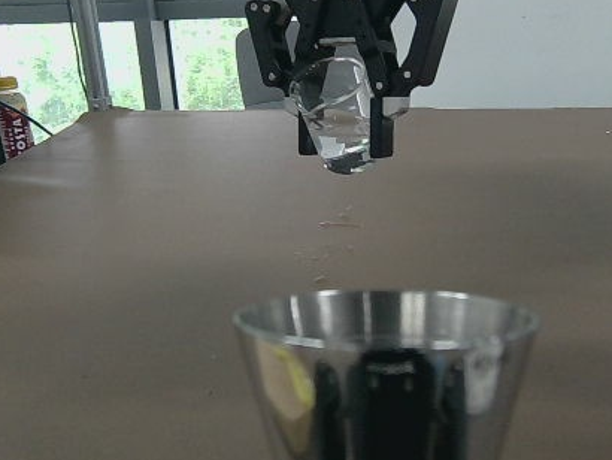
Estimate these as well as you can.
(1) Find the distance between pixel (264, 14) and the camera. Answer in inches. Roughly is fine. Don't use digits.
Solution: eighteen inches
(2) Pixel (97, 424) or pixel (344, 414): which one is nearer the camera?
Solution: pixel (344, 414)
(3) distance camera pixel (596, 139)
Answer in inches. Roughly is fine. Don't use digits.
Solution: thirty-eight inches
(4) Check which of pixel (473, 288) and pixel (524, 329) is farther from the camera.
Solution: pixel (473, 288)
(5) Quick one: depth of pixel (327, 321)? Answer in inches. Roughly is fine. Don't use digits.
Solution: five inches
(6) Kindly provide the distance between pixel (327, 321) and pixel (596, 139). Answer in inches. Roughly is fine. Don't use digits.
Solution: thirty-seven inches
